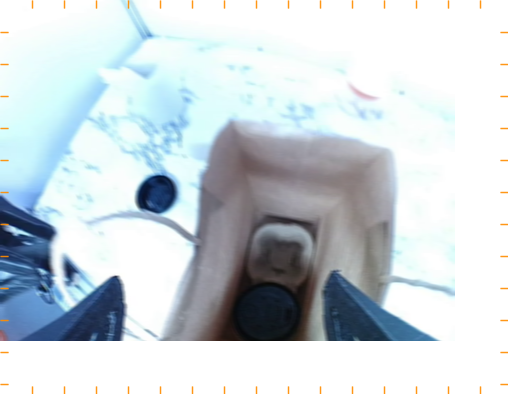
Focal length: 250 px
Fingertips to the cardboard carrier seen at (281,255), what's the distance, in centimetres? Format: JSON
{"result_cm": 32.7}
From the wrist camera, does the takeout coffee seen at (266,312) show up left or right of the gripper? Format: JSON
{"result": "right"}
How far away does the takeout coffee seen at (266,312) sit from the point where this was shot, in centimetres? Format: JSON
{"result_cm": 24.9}
